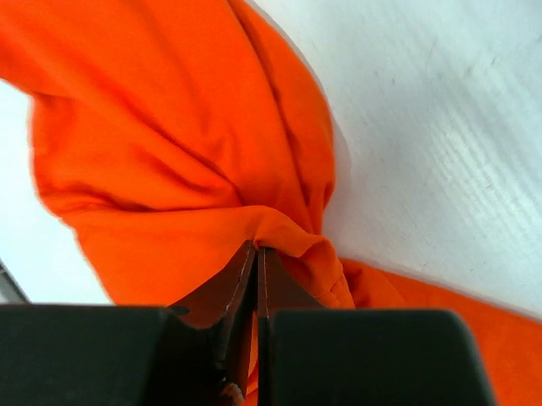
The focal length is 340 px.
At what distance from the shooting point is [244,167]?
0.179 m

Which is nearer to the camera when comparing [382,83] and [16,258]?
[382,83]

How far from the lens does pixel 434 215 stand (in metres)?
0.167

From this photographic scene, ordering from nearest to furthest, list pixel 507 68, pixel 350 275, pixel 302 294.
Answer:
pixel 302 294 → pixel 507 68 → pixel 350 275

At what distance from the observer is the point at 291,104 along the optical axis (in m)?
0.167

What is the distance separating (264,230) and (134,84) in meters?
0.111

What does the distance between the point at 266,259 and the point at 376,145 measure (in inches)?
3.46

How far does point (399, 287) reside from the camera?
178mm

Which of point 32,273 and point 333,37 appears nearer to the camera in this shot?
point 333,37

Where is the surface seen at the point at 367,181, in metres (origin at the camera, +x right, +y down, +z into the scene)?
(0.049, -0.011, 0.174)

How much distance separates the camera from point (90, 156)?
0.221 metres

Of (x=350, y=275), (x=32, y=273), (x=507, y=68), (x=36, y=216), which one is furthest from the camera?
(x=32, y=273)

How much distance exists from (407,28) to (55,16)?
183mm

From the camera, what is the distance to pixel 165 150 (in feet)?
0.625

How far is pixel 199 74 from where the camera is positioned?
17.7 centimetres

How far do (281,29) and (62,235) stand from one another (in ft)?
0.746

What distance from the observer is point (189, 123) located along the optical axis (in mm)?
183

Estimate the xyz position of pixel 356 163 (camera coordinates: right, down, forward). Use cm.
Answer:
(4.4, -2.0, 17.4)

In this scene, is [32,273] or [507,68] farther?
[32,273]

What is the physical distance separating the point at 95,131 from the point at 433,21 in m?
0.199

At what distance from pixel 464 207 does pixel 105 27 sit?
0.668 ft

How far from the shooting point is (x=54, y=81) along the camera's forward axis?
20.6 centimetres

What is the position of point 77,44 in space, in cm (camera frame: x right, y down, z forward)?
(-10.6, -8.7, 18.7)
